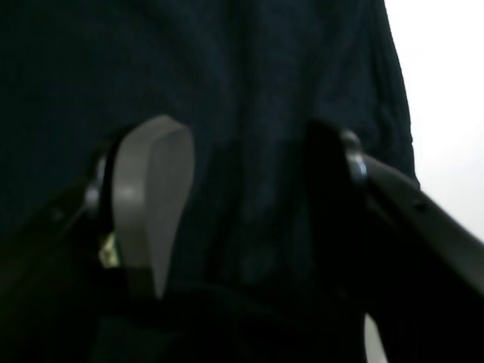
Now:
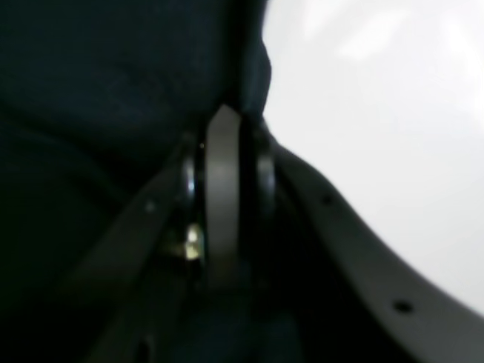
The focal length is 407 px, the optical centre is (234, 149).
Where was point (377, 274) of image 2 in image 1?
on the gripper
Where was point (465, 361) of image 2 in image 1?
on the gripper
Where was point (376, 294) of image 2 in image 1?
on the gripper
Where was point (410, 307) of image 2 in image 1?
on the gripper
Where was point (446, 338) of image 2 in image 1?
on the gripper
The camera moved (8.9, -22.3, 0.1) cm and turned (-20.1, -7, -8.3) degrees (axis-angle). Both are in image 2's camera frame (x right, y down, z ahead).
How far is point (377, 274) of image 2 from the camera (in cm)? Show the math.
In image 1: it moves with the camera, so can't triangulate
Depth by eye ≈ 6.0 cm
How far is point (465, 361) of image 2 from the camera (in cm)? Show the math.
In image 1: it moves with the camera, so can't triangulate
Depth by eye ≈ 4.7 cm
